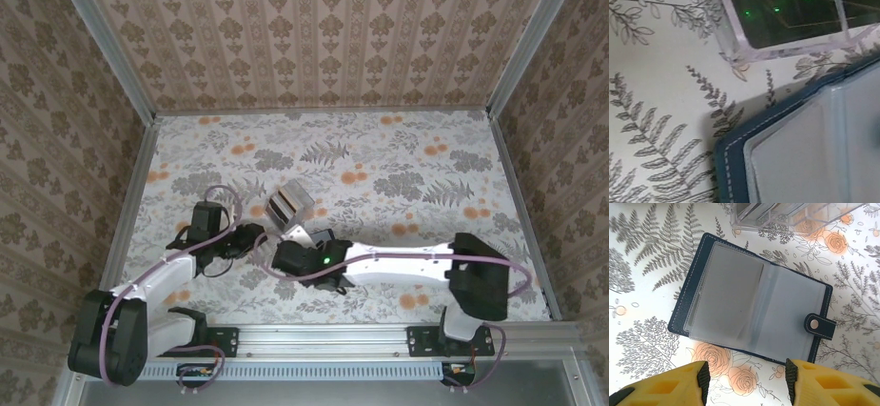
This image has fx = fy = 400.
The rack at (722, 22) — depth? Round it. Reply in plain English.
Measured from the camera, the rack at (722, 22) is 15 centimeters away.
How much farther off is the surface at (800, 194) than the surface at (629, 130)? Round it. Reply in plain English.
The additional distance from the camera to the surface at (800, 194), beyond the surface at (629, 130), is 6 centimeters.
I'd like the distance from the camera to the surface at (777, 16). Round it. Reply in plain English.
The surface at (777, 16) is at a depth of 14 centimeters.
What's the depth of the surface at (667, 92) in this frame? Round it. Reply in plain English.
The distance from the camera to the surface at (667, 92) is 14 centimeters.
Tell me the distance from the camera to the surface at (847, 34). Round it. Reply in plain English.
The range from the camera to the surface at (847, 34) is 14 centimeters.
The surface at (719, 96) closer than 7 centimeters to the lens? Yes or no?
no
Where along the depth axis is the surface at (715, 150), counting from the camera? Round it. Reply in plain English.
The surface at (715, 150) is at a depth of 15 centimeters.
